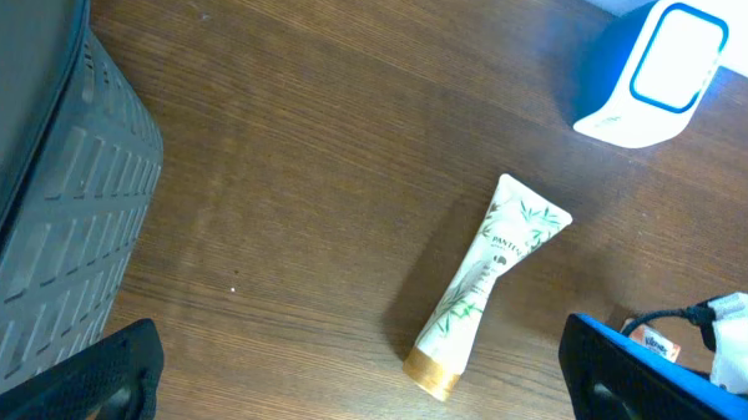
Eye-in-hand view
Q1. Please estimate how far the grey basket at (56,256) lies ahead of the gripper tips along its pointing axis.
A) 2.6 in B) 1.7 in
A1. A)

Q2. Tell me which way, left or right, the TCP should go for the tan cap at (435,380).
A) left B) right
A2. B)

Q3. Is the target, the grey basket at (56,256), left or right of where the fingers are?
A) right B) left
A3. B)

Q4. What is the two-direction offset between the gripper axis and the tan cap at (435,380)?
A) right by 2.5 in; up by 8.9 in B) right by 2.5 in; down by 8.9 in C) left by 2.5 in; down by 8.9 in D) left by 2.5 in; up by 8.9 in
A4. B)

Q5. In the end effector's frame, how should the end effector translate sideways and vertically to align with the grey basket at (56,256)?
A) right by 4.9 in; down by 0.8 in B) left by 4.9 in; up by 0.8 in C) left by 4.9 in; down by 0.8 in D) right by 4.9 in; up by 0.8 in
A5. C)

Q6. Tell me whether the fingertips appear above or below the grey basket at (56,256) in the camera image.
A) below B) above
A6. A)

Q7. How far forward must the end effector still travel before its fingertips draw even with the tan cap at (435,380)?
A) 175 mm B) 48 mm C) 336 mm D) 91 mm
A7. A)

